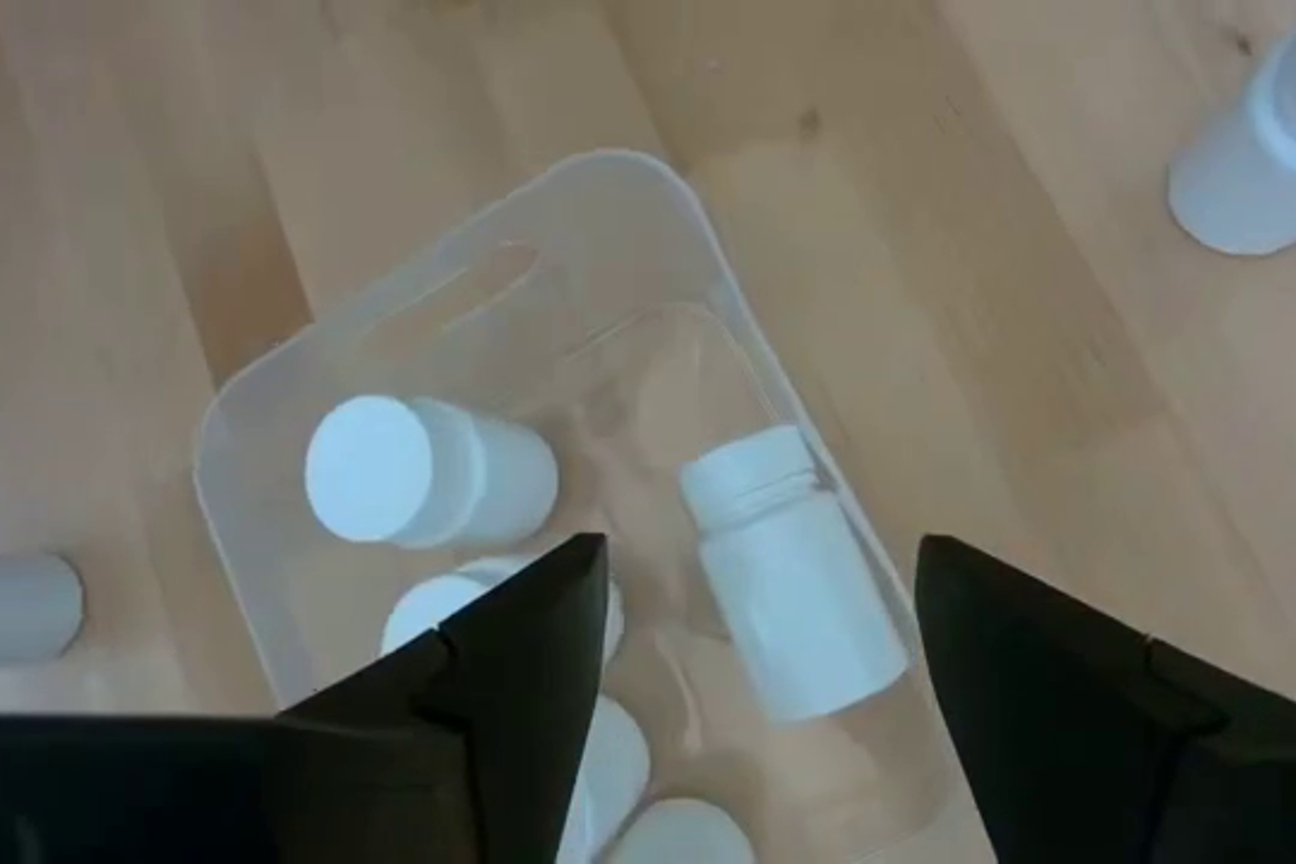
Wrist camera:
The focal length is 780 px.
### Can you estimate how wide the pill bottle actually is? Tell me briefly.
Probably around 40 millimetres.

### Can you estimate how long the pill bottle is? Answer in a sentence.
I'd put the pill bottle at 70 millimetres.

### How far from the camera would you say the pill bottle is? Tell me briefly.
Around 194 millimetres.

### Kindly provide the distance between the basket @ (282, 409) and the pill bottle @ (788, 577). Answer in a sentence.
That's roughly 132 millimetres.

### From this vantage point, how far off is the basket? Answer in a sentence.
It's roughly 190 millimetres from the lens.

